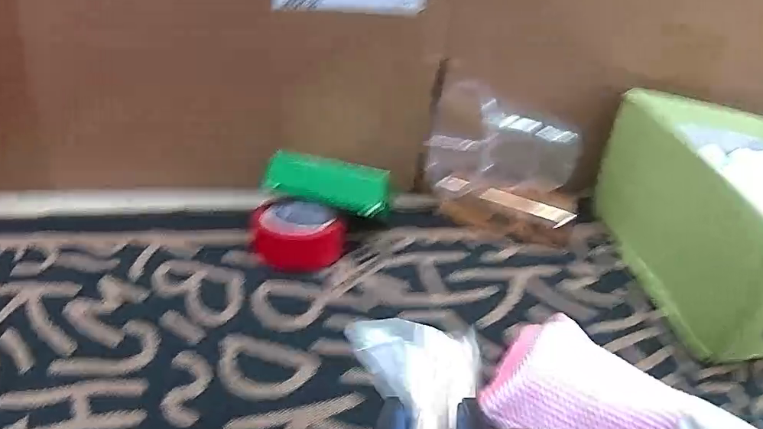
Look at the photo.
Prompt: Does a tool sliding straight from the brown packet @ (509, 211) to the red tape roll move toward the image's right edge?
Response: no

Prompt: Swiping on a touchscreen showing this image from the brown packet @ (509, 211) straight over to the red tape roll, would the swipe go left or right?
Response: left

